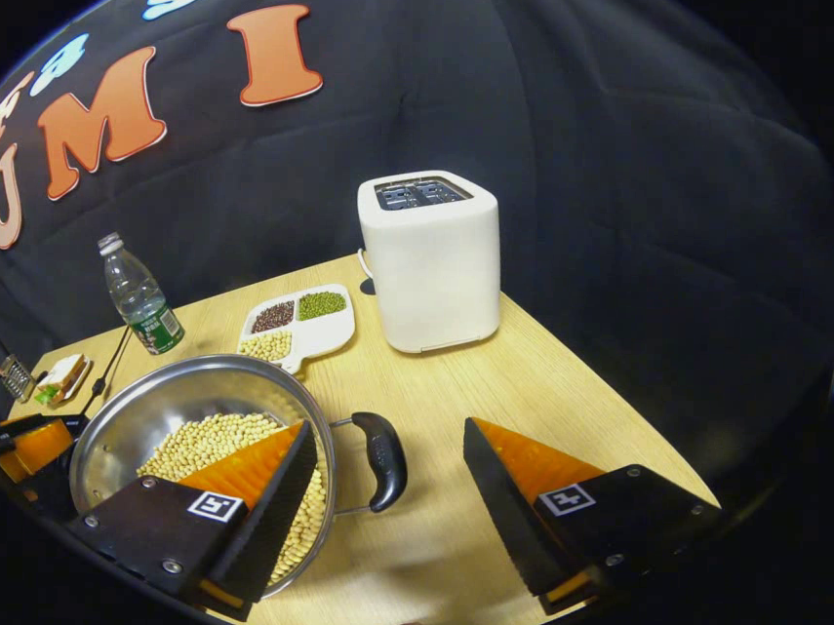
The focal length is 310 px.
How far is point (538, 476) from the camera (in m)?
0.08
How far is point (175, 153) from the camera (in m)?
0.46
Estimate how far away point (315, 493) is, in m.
0.18
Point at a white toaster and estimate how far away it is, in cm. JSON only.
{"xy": [426, 212], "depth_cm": 23.6}
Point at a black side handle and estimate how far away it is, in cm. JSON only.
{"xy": [387, 462], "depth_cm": 14.6}
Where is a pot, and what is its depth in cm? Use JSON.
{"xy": [210, 384], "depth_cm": 26.3}
